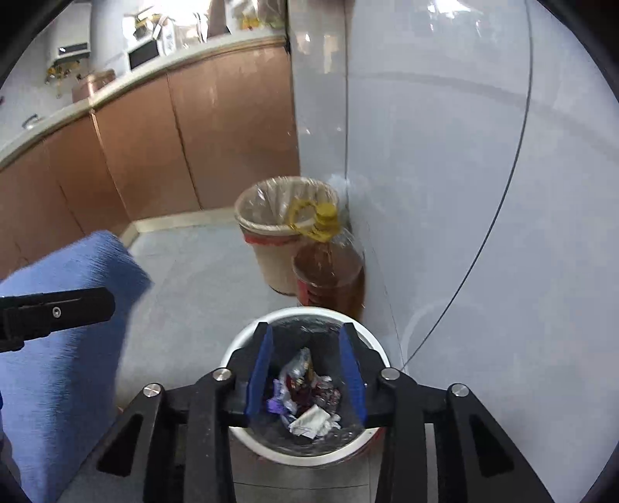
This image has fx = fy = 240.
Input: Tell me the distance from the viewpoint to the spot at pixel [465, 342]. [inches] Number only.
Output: 5.6
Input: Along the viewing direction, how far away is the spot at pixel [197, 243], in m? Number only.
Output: 0.935
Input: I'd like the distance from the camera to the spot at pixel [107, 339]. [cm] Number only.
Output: 18.0
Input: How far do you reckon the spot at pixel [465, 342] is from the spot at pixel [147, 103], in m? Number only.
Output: 1.079
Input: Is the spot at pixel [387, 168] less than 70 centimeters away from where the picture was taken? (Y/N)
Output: Y
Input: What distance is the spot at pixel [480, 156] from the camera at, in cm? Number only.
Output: 10.8
